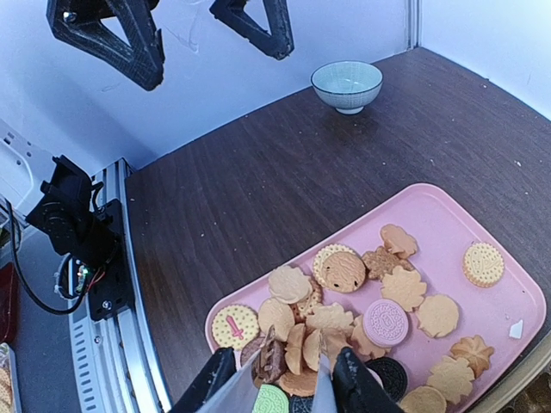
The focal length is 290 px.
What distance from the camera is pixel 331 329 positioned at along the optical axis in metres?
0.24

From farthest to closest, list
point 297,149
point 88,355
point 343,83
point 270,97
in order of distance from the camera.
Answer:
point 270,97
point 343,83
point 297,149
point 88,355

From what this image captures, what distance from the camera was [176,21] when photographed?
390mm

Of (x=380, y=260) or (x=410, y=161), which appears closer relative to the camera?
(x=380, y=260)

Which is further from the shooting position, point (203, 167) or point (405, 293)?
point (203, 167)

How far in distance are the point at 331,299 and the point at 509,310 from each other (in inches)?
7.36

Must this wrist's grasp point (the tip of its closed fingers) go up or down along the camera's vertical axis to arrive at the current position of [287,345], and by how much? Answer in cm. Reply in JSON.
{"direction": "down", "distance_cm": 6.5}

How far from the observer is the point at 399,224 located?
30.5cm

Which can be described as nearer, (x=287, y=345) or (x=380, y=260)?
(x=287, y=345)

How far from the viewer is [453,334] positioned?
22.1cm

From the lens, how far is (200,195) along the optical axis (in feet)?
1.32

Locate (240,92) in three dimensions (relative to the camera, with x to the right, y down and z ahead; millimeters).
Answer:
(-75, -215, 531)

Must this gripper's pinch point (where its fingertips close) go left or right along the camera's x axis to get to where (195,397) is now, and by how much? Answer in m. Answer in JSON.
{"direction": "left", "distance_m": 0.023}

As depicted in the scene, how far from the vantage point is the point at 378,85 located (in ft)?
1.27

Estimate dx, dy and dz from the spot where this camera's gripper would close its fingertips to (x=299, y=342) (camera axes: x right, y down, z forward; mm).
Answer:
(14, 60, 132)

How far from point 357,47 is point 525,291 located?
1.840 feet

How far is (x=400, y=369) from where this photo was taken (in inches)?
8.15

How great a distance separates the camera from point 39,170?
231mm

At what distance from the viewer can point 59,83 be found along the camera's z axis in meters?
0.36

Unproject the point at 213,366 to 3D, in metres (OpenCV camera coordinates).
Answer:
(-0.020, 0.049, 0.077)

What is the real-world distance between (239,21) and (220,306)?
256 mm

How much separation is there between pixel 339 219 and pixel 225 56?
1.165 feet

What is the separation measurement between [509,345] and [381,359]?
132 mm

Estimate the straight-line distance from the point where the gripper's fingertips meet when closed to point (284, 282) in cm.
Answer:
17.1

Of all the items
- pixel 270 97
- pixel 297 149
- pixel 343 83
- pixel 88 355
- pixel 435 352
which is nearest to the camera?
pixel 435 352

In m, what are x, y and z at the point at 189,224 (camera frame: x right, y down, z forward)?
(-0.118, 0.026, 0.372)

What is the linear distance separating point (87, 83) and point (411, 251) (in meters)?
0.53
